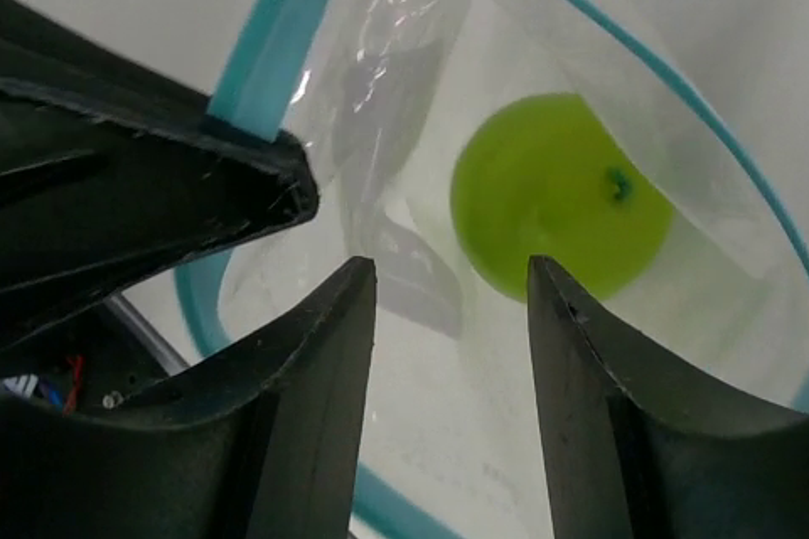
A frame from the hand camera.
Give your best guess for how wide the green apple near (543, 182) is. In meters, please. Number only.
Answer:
0.073
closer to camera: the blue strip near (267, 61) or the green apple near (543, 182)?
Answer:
blue strip
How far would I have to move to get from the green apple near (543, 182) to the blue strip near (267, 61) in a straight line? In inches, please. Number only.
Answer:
6.4
